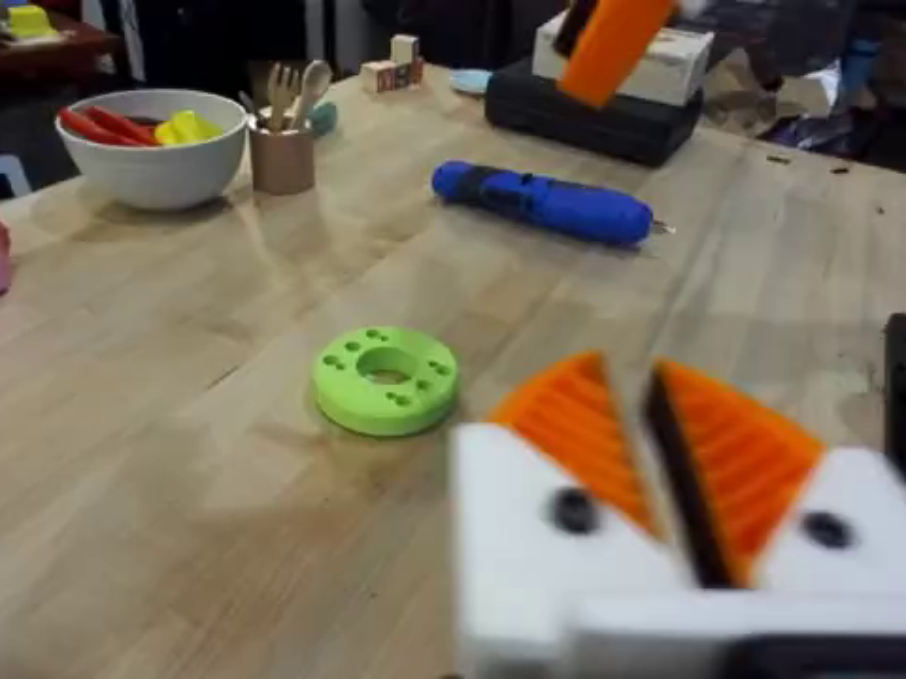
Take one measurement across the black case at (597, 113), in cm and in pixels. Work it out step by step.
Physical size ≈ 24.7 cm
Endpoints: (488, 93), (692, 131)
Size in pixels = √((692 − 488)² + (131 − 93)²) = 208 px
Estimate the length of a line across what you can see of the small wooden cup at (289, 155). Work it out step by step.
Physical size ≈ 5.5 cm
Endpoints: (251, 157), (312, 154)
Size in pixels = √((312 − 251)² + (157 − 154)²) = 61 px
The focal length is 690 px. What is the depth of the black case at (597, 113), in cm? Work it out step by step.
Distance = focal length × physical size ÷ size in pixels = 690 × 24.7 ÷ 208 = 81.9 cm
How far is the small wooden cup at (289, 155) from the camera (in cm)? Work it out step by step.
Distance = focal length × physical size ÷ size in pixels = 690 × 5.5 ÷ 61 = 62.2 cm
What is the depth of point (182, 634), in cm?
29.5
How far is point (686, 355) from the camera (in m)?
0.491
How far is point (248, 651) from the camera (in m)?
0.291
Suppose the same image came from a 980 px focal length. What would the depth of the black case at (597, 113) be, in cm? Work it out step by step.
Distance = focal length × physical size ÷ size in pixels = 980 × 24.7 ÷ 208 = 116.4 cm
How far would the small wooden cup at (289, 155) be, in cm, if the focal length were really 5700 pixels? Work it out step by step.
Distance = focal length × physical size ÷ size in pixels = 5700 × 5.5 ÷ 61 = 513.9 cm
